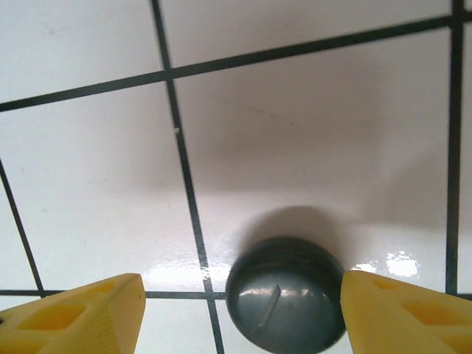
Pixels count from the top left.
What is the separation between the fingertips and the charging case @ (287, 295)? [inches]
1.0 in
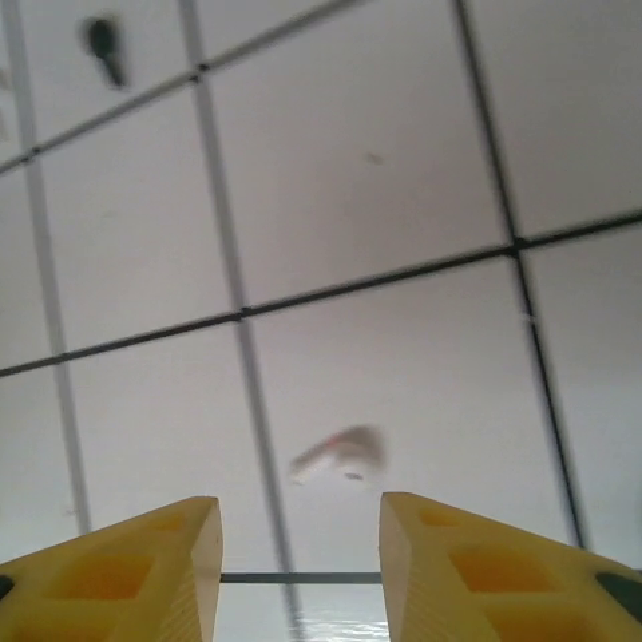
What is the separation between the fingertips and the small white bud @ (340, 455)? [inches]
3.8 in
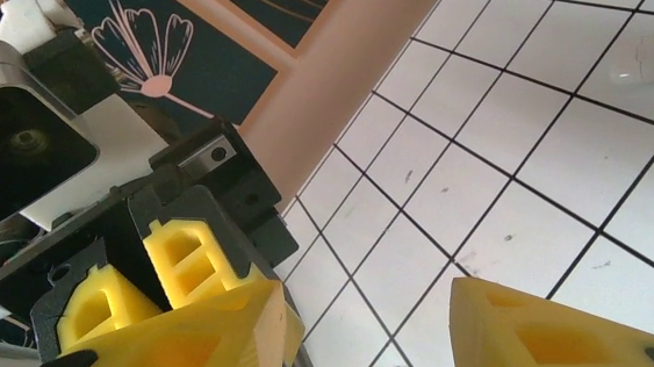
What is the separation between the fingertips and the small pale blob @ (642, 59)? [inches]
16.5 in
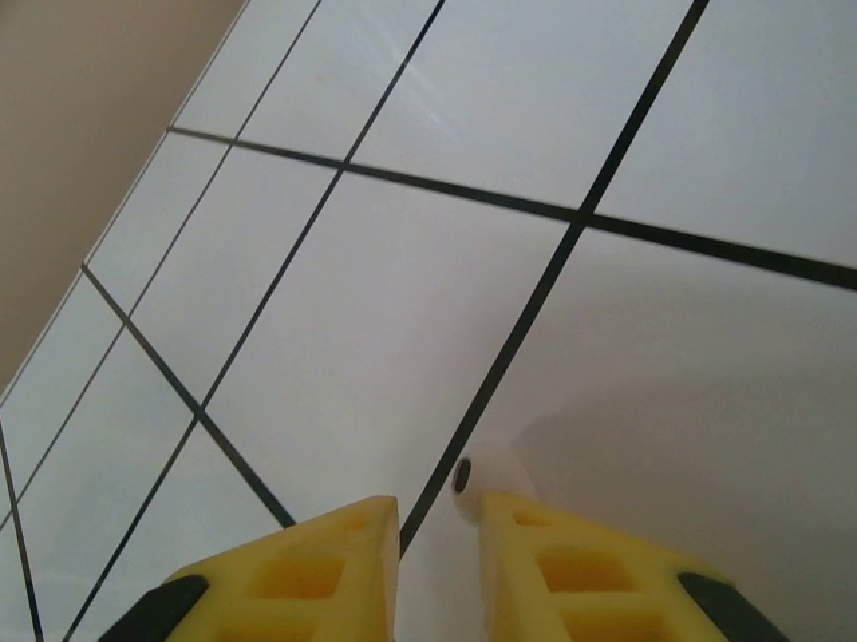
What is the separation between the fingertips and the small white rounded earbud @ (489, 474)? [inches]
0.8 in
